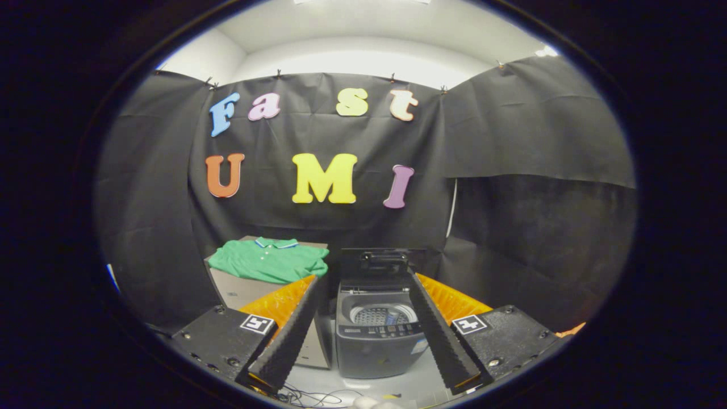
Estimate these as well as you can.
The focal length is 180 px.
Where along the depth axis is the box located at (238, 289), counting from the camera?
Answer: approximately 39.1 cm
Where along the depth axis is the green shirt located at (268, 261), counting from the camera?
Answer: approximately 45.0 cm
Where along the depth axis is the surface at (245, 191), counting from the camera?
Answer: approximately 92.1 cm
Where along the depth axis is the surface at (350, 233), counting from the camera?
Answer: approximately 106.3 cm
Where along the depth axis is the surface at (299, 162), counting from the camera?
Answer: approximately 94.8 cm
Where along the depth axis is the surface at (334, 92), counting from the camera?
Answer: approximately 92.5 cm
